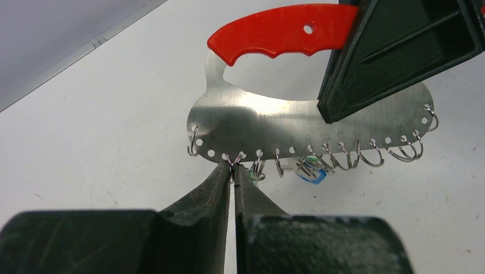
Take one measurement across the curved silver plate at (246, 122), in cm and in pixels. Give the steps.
True span: about 13.5 cm
Opposite edges: (194, 103), (414, 136)
Span in the image = sqrt((414 - 194)^2 + (136 - 103)^2) = 222 px
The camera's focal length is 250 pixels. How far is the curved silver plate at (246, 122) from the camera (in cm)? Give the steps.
Depth = focal length * true span / span in the image = 250 * 13.5 / 222 = 15.2 cm
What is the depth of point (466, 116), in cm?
38.9
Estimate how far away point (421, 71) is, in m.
0.131
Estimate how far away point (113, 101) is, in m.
0.445
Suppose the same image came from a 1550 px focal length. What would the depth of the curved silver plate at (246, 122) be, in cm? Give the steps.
Depth = focal length * true span / span in the image = 1550 * 13.5 / 222 = 94.3 cm
